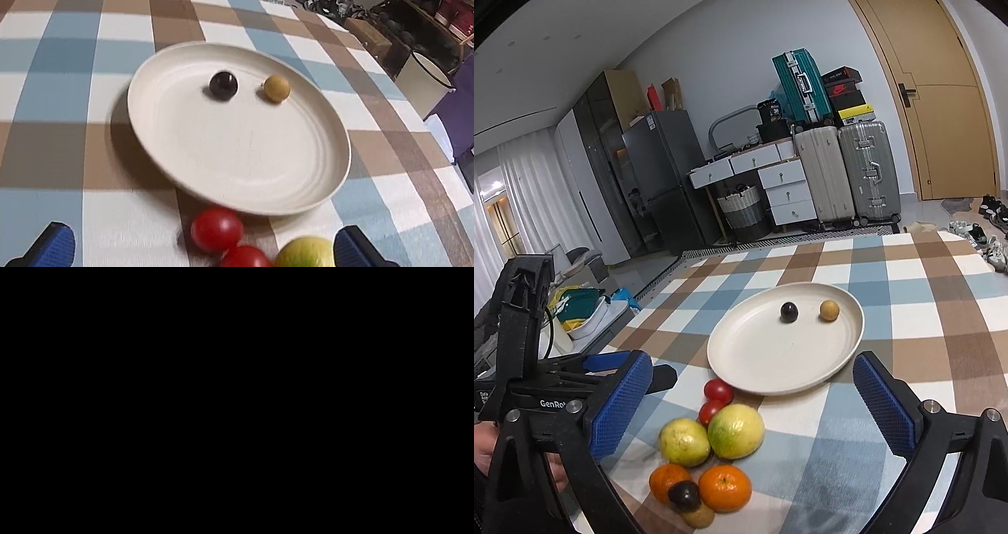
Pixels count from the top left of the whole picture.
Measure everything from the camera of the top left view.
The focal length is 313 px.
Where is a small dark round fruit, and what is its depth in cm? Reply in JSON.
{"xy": [222, 84], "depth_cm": 32.7}
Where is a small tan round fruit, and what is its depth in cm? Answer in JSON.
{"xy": [276, 88], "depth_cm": 34.8}
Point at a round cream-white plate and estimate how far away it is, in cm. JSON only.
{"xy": [313, 142], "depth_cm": 32.8}
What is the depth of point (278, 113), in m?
0.34
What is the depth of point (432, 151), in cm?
40.1
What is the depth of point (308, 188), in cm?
27.8
